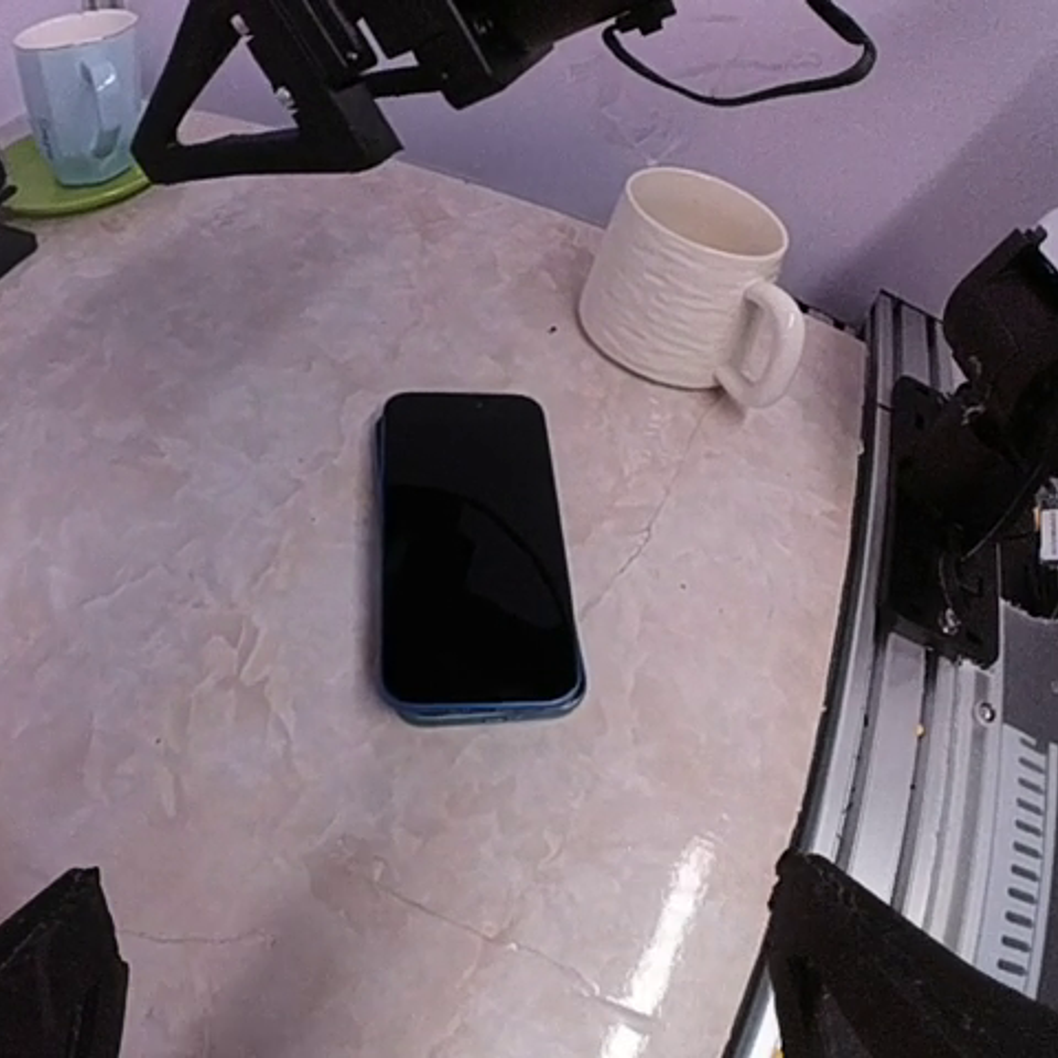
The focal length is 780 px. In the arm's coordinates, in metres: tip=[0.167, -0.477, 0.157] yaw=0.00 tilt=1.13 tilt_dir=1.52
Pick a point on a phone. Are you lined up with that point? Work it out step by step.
Phone: pixel (479, 638)
Going straight down, the gripper lands at: (389, 997)
Error right in the picture ≈ 0.030 m
Error up in the picture ≈ 0.124 m
Picture right, in the arm's axes = (cos(yaw), sin(yaw)) = (cos(0.00), sin(0.00)) = (1.000, 0.000)
Picture up, in the arm's axes = (-sin(yaw), cos(yaw)) = (0.000, 1.000)
Move = error right * picture right + error up * picture up = 0.030 * (1.000, 0.000) + 0.124 * (0.000, 1.000) = (0.030, 0.124) m
Target = tip + move = (0.167, -0.477) + (0.030, 0.124) = (0.197, -0.353) m
Length of the move = sqrt(0.030^2 + 0.124^2) = 0.128 m
Lined up (within 0.02 m)? 0.128 >= 0.02, so no
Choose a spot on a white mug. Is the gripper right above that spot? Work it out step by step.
White mug: pixel (679, 296)
Going straight down, the gripper lands at: (389, 997)
Error right in the picture ≈ 0.130 m
Error up in the picture ≈ 0.287 m
Picture right, in the arm's axes = (cos(yaw), sin(yaw)) = (cos(0.00), sin(0.00)) = (1.000, 0.000)
Picture up, in the arm's axes = (-sin(yaw), cos(yaw)) = (0.000, 1.000)
Move = error right * picture right + error up * picture up = 0.130 * (1.000, 0.000) + 0.287 * (0.000, 1.000) = (0.130, 0.287) m
Target = tip + move = (0.167, -0.477) + (0.130, 0.287) = (0.297, -0.190) m
Length of the move = sqrt(0.130^2 + 0.287^2) = 0.315 m
Lined up (within 0.02 m)? 0.315 >= 0.02, so no
